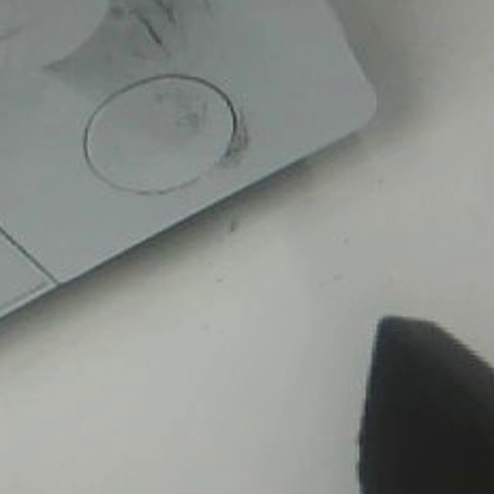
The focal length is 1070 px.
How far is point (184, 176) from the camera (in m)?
0.254
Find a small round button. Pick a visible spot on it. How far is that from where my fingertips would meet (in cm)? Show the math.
Where the fingertips would meet: at (112, 398), depth ≈ 12.0 cm
Small round button: at (157, 135), depth ≈ 24.5 cm
Ahead = object depth − fingertip depth = 24.5 − 12.0 = 12.5 cm
Right of the fingertips ≈ 1.0 cm
Down from the fingertips ≈ -2.8 cm
Straight-line distance = √(ahead² + right² + down²) = √(12.5² + 1.0² + (-2.8)²) = 12.8 cm
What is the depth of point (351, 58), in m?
0.241
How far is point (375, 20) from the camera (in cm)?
30.2
